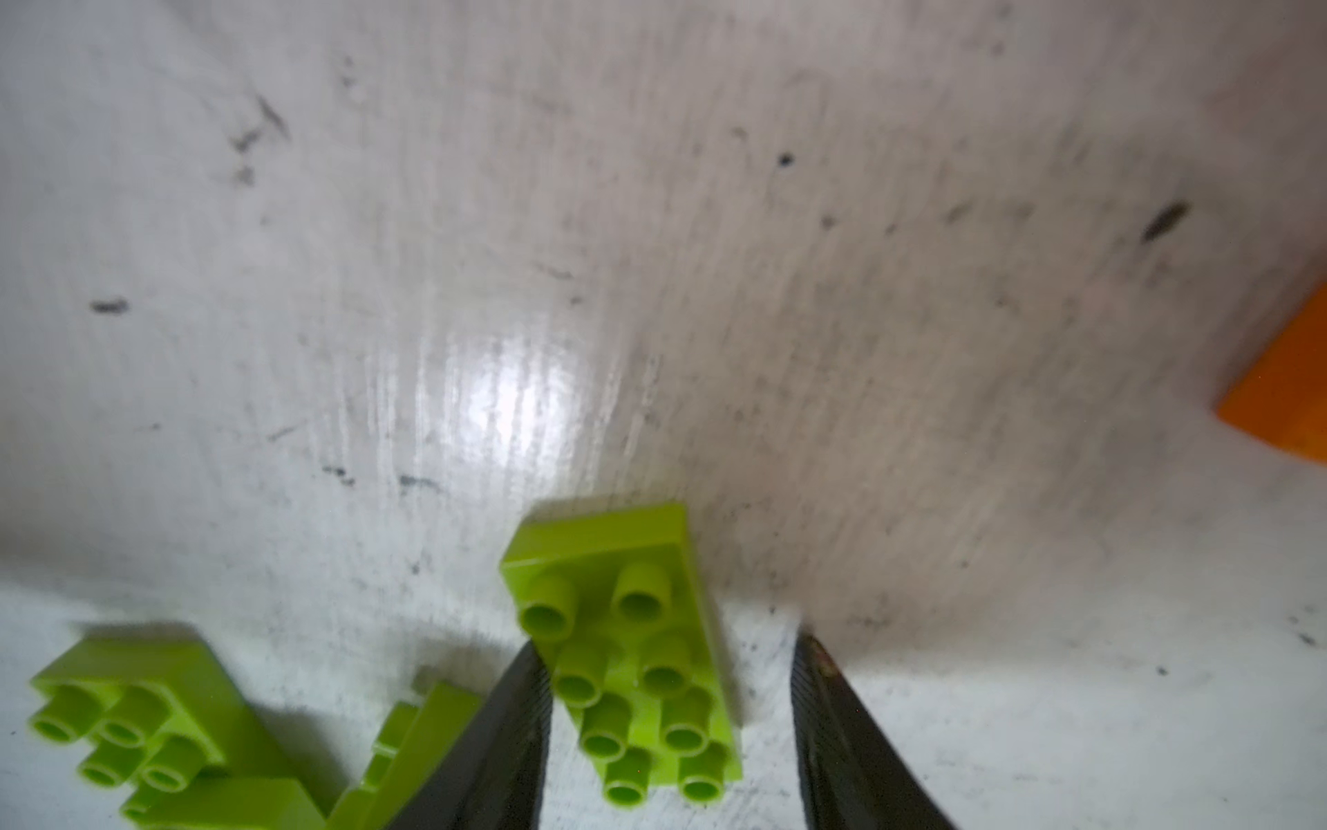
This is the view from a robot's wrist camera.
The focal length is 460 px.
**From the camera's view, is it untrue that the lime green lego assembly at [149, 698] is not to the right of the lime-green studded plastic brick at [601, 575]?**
No.

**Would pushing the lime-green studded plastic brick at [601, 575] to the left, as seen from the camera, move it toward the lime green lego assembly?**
Yes.

